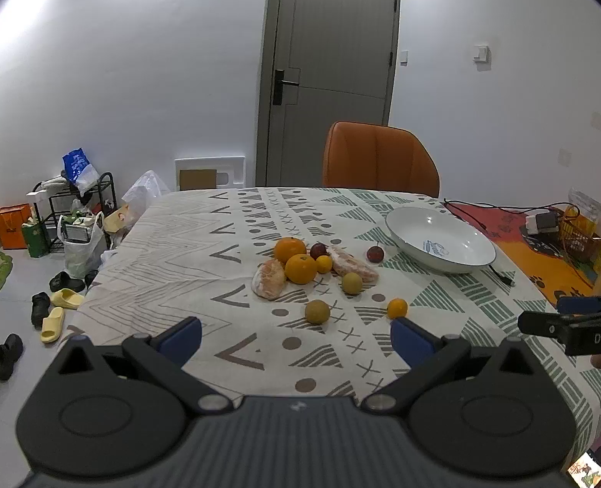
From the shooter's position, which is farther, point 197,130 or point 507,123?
point 197,130

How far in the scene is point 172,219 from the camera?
487mm

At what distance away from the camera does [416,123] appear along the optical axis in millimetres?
1513

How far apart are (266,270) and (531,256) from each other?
603 millimetres

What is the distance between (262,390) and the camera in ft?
0.71

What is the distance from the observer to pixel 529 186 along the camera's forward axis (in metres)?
0.81

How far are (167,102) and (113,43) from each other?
616 millimetres

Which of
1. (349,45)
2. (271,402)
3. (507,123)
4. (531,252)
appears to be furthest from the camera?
(349,45)

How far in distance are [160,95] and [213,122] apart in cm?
40.0

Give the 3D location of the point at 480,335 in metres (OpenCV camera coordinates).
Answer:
(0.217, 0.109, 0.282)

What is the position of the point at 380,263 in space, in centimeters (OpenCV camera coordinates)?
(11.8, 2.9, 41.1)

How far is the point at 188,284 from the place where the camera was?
32.7 centimetres

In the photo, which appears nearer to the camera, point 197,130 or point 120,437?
point 120,437

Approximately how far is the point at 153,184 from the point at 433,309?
1649 millimetres

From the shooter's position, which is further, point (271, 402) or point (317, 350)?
point (317, 350)

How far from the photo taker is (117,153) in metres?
1.54

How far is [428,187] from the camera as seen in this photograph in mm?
963

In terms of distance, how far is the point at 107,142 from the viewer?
1482 millimetres

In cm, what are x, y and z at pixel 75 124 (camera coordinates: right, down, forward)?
(-150.3, -81.9, 134.5)

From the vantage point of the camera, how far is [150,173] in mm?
1535

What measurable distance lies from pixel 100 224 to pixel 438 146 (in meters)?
1.97

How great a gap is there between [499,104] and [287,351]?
1.26 m

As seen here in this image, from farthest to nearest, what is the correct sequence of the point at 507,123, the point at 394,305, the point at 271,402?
the point at 507,123 > the point at 394,305 > the point at 271,402
